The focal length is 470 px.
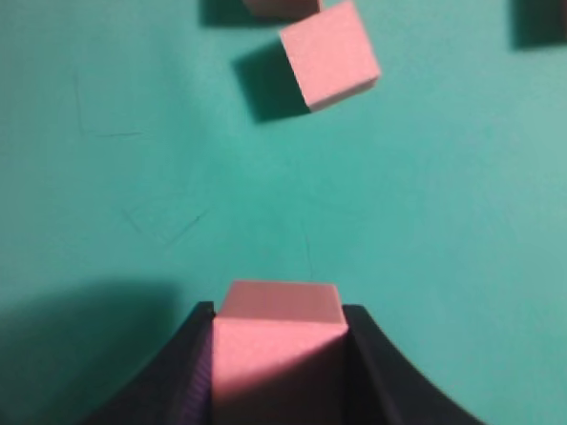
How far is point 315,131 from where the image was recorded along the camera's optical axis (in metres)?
0.208

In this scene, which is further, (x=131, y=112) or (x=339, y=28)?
(x=131, y=112)

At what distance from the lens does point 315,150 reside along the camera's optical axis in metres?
0.209

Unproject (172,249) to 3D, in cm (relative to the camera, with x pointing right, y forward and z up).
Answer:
(-5.2, 22.1, -1.7)

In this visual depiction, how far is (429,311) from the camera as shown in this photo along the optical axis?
210 millimetres

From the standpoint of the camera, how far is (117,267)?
225 mm

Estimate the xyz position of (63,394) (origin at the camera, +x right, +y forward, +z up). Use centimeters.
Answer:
(-10.9, 23.5, -9.0)

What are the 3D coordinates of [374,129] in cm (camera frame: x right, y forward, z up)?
(4.0, 20.5, 3.7)

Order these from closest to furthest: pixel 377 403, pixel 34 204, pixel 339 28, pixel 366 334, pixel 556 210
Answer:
1. pixel 377 403
2. pixel 366 334
3. pixel 339 28
4. pixel 556 210
5. pixel 34 204

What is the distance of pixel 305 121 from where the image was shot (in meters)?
0.208

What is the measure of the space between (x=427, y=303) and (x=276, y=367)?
127mm

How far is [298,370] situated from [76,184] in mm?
167

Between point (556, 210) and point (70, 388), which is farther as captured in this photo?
point (70, 388)

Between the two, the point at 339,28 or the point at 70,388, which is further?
the point at 70,388

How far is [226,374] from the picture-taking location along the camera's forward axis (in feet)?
0.332

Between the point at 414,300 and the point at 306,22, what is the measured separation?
126 millimetres

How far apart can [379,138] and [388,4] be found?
0.188 feet

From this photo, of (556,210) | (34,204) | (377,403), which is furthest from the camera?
(34,204)

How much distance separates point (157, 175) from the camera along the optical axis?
219 mm

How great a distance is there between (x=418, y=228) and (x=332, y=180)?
0.141ft

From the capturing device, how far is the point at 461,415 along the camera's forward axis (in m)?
0.074

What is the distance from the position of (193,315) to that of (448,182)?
138 mm

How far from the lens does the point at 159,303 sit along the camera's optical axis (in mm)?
224
